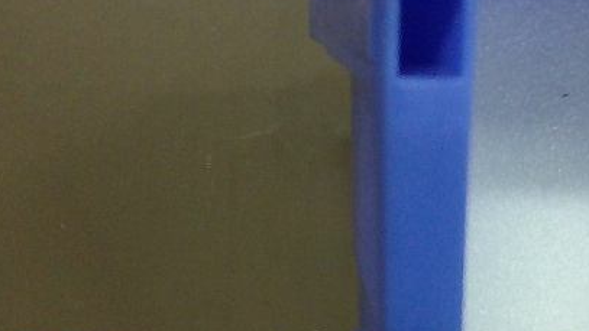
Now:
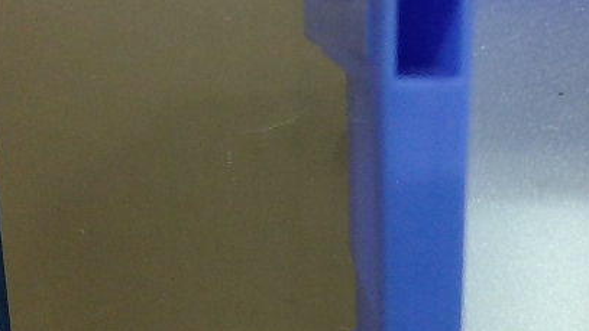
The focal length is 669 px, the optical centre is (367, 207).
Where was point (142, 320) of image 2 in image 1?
[118, 314]
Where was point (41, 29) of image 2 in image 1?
[30, 29]
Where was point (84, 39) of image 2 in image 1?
[72, 41]
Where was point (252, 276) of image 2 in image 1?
[227, 277]
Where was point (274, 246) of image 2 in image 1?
[249, 249]
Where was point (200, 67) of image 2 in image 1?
[184, 74]
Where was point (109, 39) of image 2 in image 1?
[96, 43]
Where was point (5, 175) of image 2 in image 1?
out of view
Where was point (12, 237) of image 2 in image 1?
out of view
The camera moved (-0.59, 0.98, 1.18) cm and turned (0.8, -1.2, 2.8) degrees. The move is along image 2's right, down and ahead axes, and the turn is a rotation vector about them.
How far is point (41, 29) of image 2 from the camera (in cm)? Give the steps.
In image 1: (30, 29)
Lens distortion: small
Without the rotation = (30, 29) rotated by (-0.8, 1.2, -2.8) degrees = (41, 57)
Shift in y = 57 - 29 = 28 px
Pixels from centre = 57 - 207 = -150 px
Depth = (focal length · move down - pixels from centre · move ahead) / shift = (669 · 0.98 - (-150) · 1.18) / 28 = (655.62 - (-177)) / 28 = 832.62 / 28 = 29.7 cm
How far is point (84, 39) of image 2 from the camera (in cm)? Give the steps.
In image 1: (72, 41)
Lens distortion: small
Without the rotation = (72, 41) rotated by (-0.8, 1.2, -2.8) degrees = (82, 66)
Shift in y = 66 - 39 = 27 px
Pixels from centre = 66 - 207 = -141 px
Depth = (focal length · move down - pixels from centre · move ahead) / shift = (669 · 0.98 - (-141) · 1.18) / 27 = (655.62 - (-166.38)) / 27 = 822 / 27 = 30.4 cm
